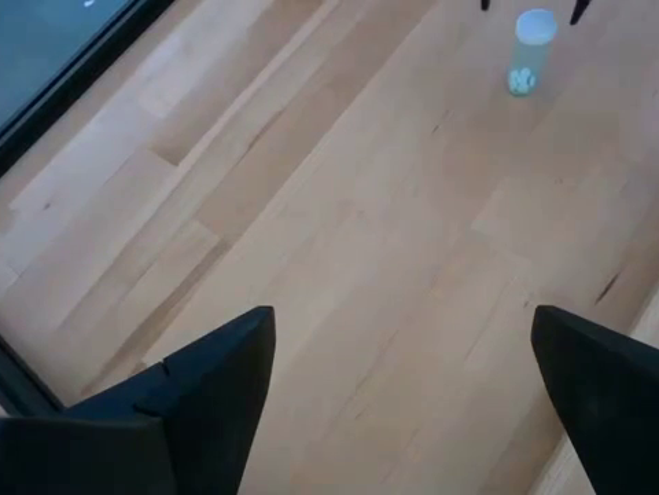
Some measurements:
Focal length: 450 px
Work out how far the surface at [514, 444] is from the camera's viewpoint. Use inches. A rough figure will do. 10 in
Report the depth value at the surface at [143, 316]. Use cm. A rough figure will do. 35 cm
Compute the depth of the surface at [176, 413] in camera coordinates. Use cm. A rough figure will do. 6 cm
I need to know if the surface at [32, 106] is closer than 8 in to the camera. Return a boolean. False
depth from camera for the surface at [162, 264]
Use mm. 364 mm
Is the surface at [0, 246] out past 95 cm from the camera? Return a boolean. False
